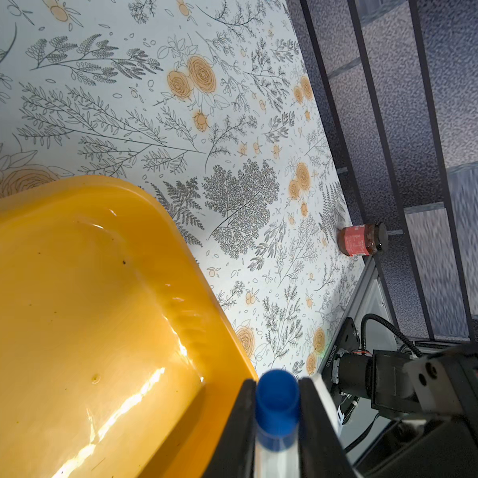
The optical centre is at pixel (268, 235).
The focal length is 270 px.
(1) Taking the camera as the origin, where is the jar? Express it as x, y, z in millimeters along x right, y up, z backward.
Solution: 165, -5, -507
